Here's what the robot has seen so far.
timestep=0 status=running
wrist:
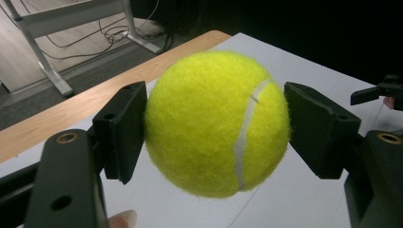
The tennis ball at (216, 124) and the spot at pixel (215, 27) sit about 162 cm from each other.
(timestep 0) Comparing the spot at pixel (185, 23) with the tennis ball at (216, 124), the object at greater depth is the spot at pixel (185, 23).
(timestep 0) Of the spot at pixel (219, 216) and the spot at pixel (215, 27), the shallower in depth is the spot at pixel (219, 216).
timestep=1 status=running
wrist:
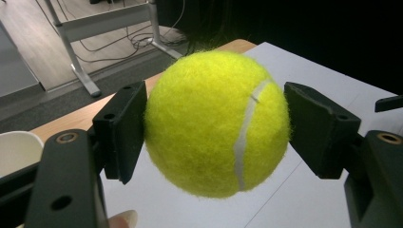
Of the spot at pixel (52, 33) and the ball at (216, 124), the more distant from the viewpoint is the spot at pixel (52, 33).
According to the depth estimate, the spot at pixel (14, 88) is 139 cm from the camera.
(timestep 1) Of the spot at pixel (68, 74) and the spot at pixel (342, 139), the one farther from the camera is the spot at pixel (68, 74).
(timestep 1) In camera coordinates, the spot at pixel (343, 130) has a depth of 8 cm.
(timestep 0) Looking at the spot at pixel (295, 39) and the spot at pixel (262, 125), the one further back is the spot at pixel (295, 39).
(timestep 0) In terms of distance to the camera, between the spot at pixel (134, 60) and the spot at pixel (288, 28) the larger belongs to the spot at pixel (134, 60).
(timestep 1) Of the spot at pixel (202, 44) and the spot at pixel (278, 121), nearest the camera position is the spot at pixel (278, 121).
